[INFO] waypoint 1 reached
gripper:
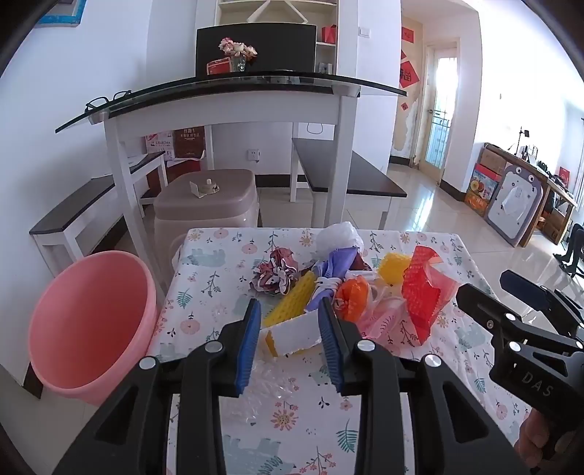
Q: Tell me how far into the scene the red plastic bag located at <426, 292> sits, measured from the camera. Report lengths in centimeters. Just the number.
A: 18.0
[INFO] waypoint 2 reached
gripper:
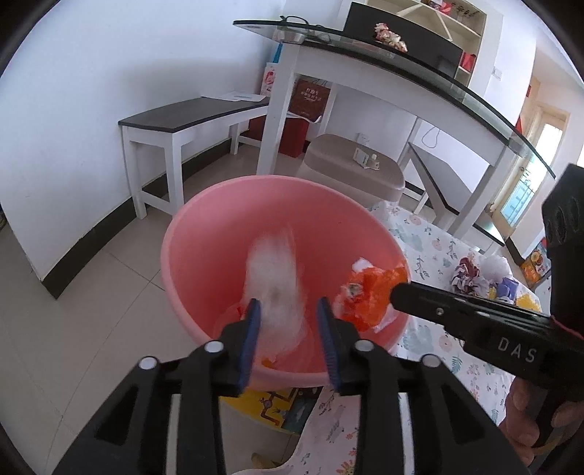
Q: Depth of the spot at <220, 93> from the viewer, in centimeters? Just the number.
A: 102.2
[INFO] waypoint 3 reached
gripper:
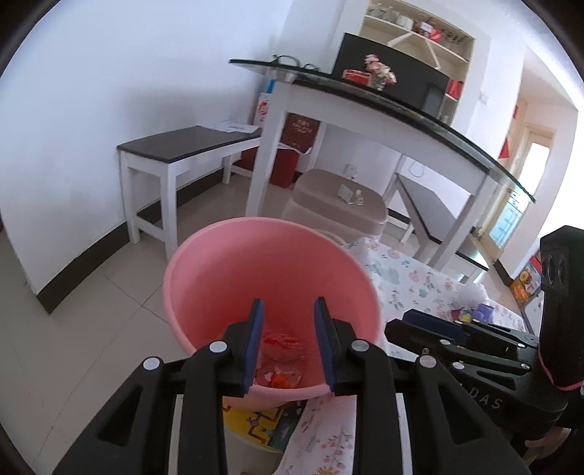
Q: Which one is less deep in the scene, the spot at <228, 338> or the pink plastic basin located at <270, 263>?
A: spot at <228, 338>
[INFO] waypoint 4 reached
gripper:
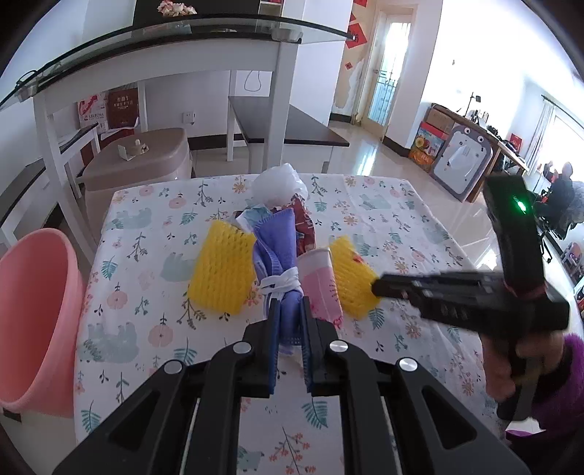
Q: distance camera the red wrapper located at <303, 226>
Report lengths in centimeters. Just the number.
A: 22.6
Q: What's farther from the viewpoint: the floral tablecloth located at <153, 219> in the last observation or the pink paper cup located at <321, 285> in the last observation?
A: floral tablecloth
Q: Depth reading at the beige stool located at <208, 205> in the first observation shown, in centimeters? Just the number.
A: 49.8
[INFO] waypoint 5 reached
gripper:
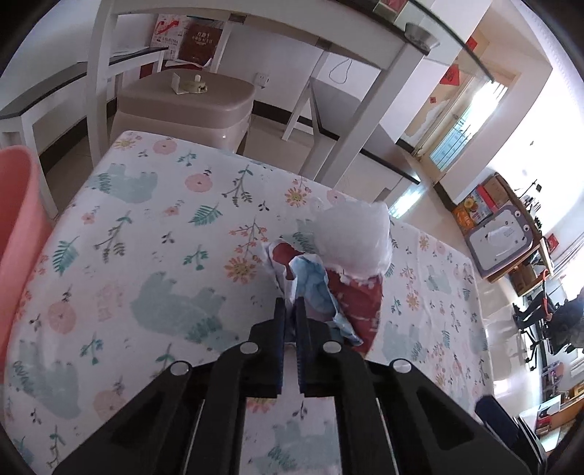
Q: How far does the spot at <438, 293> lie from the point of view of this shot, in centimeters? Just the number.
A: 23.3
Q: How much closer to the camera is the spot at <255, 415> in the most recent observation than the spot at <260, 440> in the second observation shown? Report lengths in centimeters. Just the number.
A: 32.0
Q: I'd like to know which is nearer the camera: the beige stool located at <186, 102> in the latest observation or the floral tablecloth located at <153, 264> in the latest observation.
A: floral tablecloth
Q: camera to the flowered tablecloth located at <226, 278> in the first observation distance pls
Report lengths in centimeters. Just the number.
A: 29.0
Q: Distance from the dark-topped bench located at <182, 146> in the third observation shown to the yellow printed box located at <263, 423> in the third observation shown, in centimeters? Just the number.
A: 83.6
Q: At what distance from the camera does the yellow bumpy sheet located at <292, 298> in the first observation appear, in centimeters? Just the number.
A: 23.0
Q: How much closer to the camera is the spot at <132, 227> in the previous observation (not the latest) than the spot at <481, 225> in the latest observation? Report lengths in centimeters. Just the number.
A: 137.1
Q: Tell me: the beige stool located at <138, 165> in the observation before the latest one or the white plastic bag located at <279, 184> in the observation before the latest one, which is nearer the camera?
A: white plastic bag
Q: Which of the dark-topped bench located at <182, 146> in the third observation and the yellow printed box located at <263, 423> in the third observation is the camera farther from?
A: dark-topped bench
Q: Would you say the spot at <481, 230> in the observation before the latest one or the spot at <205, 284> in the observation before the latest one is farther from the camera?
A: spot at <481, 230> in the observation before the latest one
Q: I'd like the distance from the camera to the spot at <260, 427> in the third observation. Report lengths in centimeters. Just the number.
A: 27.6
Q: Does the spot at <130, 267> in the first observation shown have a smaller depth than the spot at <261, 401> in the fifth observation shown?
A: No.
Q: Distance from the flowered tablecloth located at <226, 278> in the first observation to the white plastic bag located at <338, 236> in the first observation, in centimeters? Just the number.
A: 15.7
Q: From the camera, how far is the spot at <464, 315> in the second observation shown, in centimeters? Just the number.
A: 8.4
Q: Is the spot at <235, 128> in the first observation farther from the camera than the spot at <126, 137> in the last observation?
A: Yes.
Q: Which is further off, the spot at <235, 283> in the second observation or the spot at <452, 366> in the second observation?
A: spot at <235, 283> in the second observation
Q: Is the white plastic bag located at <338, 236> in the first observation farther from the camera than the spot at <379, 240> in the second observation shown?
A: Yes.
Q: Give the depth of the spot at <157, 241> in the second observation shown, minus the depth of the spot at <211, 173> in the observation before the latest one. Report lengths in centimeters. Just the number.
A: -50.8
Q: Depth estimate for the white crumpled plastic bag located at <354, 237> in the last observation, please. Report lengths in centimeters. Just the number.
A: 14.9
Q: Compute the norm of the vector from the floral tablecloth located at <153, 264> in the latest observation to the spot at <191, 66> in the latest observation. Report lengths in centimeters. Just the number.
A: 149.4
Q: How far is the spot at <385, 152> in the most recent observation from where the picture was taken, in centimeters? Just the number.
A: 54.9
